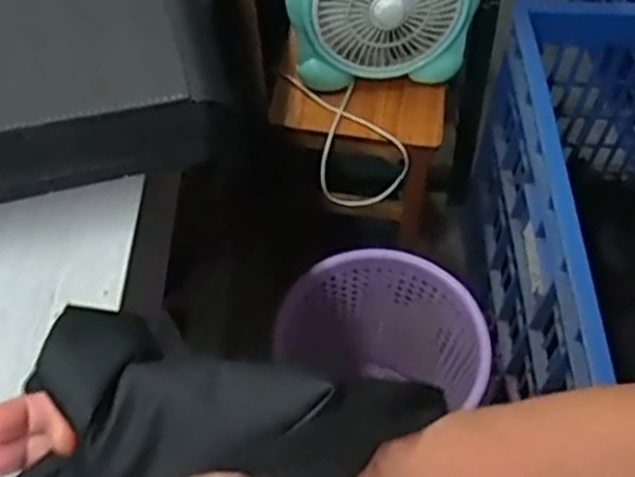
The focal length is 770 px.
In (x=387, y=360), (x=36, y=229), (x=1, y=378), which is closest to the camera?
(x=1, y=378)

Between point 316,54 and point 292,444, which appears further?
point 316,54

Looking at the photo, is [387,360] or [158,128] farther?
[387,360]

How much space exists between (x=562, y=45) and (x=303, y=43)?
392mm

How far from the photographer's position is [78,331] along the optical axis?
343 mm

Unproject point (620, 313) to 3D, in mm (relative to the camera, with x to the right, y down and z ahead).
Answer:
(453, 110, 1144)

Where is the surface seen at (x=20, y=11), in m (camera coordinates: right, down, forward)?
(-0.211, -0.162, 0.546)

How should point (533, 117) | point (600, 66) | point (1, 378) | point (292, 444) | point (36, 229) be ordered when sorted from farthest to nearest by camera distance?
point (600, 66) → point (533, 117) → point (36, 229) → point (1, 378) → point (292, 444)

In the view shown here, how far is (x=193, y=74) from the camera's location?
1.700 ft

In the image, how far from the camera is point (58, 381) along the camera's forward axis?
0.33m

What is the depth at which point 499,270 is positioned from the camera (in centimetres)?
115.6

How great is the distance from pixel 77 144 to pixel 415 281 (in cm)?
62.4

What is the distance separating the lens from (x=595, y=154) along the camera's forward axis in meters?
1.22

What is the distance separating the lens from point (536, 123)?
92.6cm

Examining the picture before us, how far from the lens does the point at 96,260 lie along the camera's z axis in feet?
1.67

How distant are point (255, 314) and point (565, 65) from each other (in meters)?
0.60

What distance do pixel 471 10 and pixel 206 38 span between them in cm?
50.1

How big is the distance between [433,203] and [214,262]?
1.546ft

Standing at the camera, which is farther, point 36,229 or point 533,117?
point 533,117

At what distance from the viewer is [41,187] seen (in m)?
0.53

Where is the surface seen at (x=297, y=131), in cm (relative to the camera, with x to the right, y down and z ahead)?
(-2.5, -13.5, 96.5)

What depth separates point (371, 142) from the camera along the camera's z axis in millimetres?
975

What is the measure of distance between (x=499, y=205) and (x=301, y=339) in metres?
0.38
